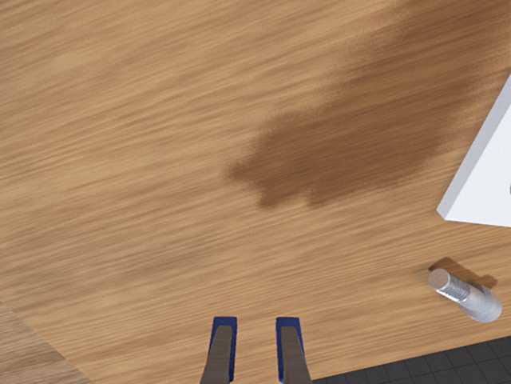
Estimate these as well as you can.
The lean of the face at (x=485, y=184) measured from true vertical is 90 degrees.
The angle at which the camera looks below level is 58 degrees.
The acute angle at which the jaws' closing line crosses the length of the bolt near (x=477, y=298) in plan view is 34 degrees.
